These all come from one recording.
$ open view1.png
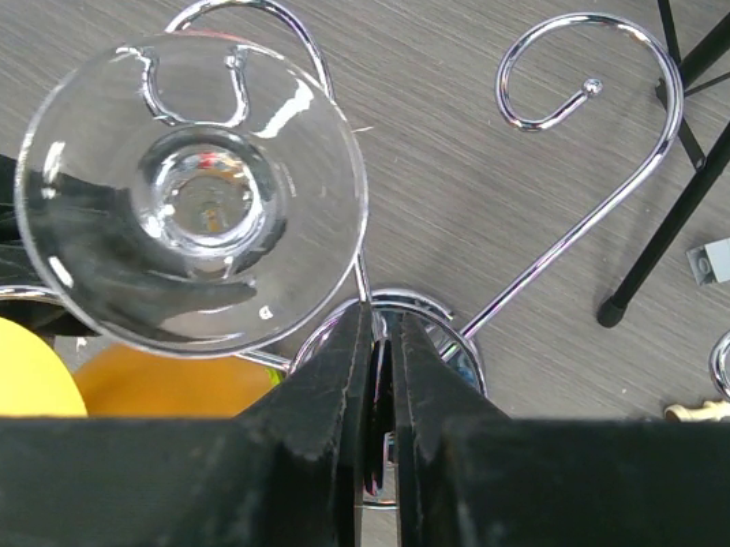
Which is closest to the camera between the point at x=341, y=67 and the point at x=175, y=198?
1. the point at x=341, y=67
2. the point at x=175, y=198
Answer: 2. the point at x=175, y=198
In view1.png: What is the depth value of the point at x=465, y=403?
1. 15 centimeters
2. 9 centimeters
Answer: 2. 9 centimeters
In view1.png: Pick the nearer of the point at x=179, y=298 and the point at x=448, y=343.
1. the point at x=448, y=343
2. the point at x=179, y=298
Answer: 2. the point at x=179, y=298
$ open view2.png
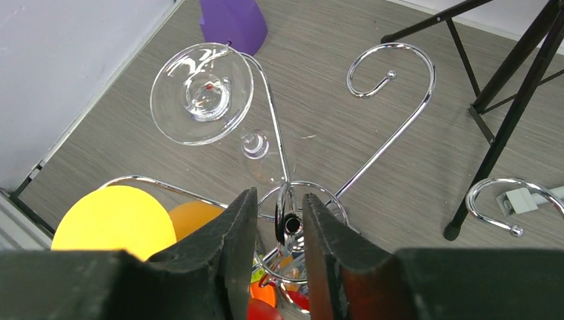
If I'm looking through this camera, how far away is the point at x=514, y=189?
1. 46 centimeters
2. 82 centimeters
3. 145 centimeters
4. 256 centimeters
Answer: 1. 46 centimeters
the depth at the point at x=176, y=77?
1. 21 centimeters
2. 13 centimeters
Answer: 1. 21 centimeters
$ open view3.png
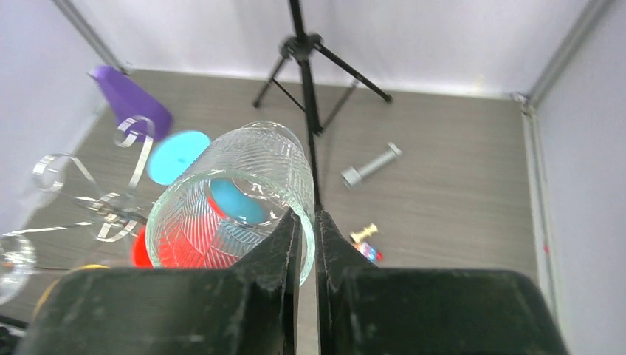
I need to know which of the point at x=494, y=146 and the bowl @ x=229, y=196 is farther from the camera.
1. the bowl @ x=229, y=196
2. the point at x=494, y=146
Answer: 2. the point at x=494, y=146
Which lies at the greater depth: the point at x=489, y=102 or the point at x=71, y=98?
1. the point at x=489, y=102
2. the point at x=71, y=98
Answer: 2. the point at x=71, y=98
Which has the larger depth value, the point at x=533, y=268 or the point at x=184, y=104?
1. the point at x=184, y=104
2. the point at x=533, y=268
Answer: 1. the point at x=184, y=104
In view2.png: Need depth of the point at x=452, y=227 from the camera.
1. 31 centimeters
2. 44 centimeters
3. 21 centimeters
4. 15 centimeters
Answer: 2. 44 centimeters
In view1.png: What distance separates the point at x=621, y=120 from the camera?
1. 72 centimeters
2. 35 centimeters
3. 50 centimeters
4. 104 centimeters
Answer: 3. 50 centimeters
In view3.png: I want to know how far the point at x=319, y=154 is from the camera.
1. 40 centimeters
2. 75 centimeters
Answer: 2. 75 centimeters
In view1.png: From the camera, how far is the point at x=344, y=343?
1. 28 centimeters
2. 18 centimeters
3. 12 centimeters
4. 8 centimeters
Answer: 3. 12 centimeters
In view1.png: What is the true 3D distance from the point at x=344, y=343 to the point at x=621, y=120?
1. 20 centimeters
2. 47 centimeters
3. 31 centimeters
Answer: 2. 47 centimeters
